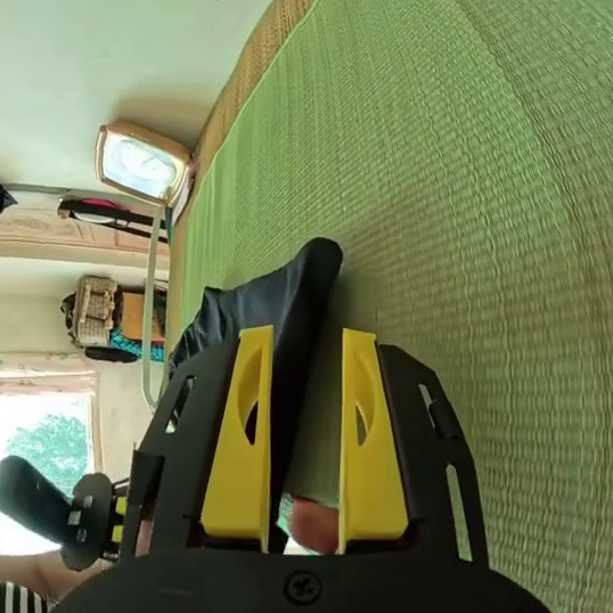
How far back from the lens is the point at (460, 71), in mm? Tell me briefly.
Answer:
Relative to the camera, the point at (460, 71) sits at a depth of 194 mm.
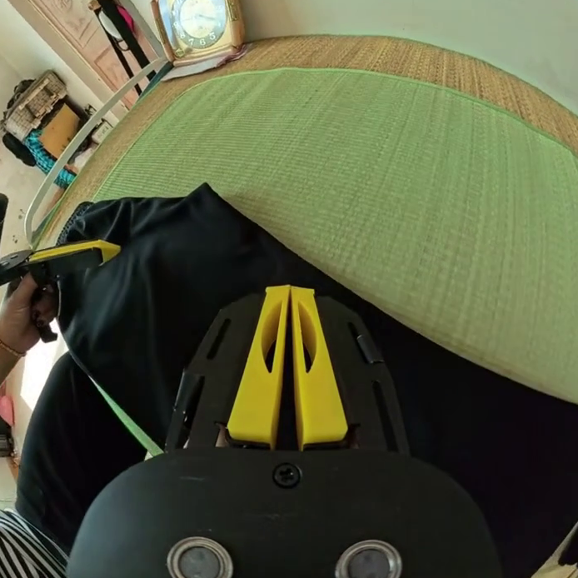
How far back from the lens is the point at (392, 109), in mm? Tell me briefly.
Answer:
Relative to the camera, the point at (392, 109) sits at a depth of 315 mm.
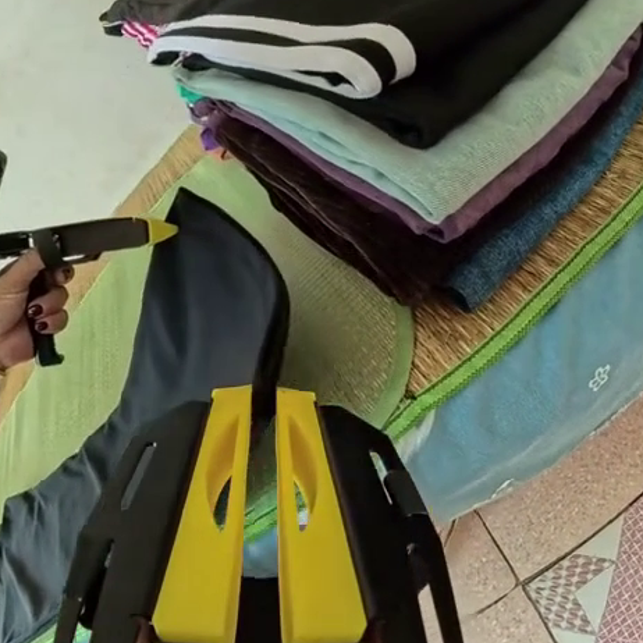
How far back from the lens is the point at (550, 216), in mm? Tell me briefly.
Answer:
Relative to the camera, the point at (550, 216) sits at a depth of 309 mm.
